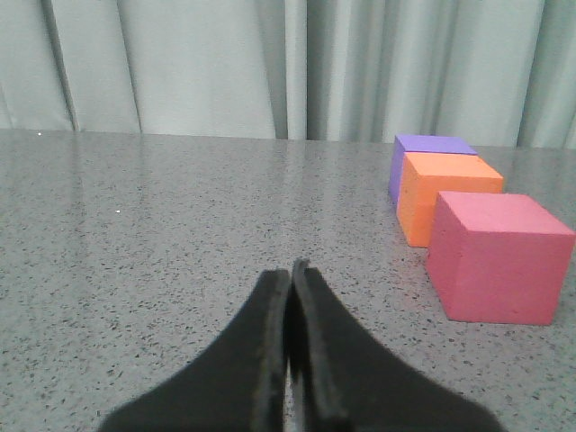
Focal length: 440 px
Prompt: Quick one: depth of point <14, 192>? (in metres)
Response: Close to 0.420 meters.

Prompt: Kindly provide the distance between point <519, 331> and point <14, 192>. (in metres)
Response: Roughly 0.432 meters in a straight line.

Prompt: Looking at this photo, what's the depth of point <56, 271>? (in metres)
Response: That's 0.295 meters.

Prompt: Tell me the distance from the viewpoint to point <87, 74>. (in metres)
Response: 0.605 meters, roughly.

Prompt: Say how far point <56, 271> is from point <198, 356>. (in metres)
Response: Around 0.261 meters.

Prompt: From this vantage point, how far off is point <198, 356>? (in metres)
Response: About 0.075 meters from the camera.

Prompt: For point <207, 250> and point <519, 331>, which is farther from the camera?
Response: I think point <207, 250>.

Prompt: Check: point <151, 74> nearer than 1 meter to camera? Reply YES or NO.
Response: YES

